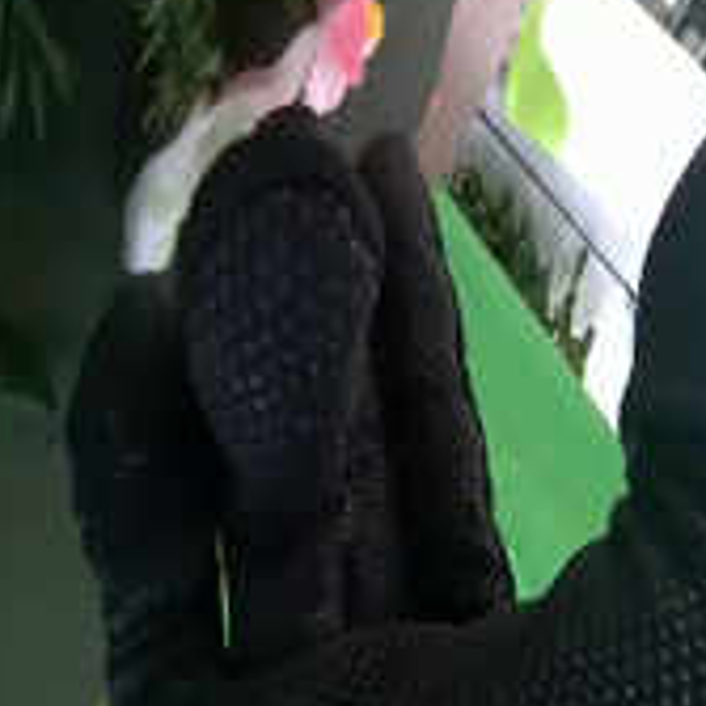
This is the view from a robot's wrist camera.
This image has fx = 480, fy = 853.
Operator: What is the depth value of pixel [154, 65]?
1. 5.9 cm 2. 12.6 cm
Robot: 2. 12.6 cm
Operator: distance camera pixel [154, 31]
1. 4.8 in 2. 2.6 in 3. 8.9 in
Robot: 1. 4.8 in
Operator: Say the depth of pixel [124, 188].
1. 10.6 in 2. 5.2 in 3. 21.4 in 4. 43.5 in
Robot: 2. 5.2 in
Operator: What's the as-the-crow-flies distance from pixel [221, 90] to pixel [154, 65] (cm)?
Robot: 2.5 cm
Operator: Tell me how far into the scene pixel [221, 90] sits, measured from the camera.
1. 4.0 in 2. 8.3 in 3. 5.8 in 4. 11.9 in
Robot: 3. 5.8 in
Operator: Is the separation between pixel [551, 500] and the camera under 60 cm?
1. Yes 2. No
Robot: 2. No
